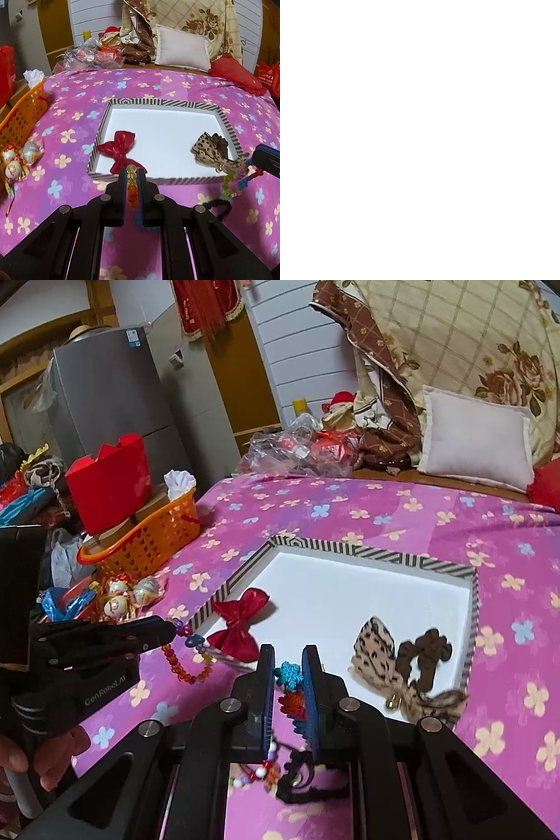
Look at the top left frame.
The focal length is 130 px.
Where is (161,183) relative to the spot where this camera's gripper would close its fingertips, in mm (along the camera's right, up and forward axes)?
(49, -40, 94)

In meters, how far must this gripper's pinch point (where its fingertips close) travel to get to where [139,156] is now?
0.146

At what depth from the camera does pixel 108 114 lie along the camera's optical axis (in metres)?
0.337

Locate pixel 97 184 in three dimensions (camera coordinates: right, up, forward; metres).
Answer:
(-0.081, -0.086, 0.236)

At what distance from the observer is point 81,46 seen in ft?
2.251

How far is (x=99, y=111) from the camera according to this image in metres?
0.381

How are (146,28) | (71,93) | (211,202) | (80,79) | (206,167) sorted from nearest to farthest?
1. (211,202)
2. (206,167)
3. (71,93)
4. (80,79)
5. (146,28)

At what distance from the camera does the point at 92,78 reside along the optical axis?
1.841ft

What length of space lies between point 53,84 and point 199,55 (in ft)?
3.031

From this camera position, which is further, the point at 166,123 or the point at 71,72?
the point at 71,72

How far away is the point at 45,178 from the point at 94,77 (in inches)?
20.61

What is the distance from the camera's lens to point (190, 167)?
259 mm

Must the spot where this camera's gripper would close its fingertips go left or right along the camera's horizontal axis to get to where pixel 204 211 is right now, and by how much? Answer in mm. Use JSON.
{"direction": "right", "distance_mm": 49}

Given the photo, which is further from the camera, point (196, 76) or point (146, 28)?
point (146, 28)

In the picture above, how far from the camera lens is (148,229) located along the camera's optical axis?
18.1 centimetres

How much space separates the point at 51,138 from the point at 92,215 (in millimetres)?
325

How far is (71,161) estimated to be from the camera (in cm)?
26.7

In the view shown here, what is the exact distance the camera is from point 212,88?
49.1cm

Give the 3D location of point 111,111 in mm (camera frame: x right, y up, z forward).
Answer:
(-79, 83, 366)

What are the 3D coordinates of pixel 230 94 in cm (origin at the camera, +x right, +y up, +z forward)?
(43.2, 21.2, 49.2)

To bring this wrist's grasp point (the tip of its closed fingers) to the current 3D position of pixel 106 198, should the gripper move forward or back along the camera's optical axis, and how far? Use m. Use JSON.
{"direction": "back", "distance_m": 0.054}

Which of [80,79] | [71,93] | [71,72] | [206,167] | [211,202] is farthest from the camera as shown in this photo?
[71,72]

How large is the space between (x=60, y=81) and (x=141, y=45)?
21.52 inches

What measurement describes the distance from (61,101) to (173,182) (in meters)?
0.465

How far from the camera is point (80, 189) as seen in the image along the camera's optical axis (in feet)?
0.741

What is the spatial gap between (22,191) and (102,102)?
0.362 meters

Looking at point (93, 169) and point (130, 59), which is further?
point (130, 59)
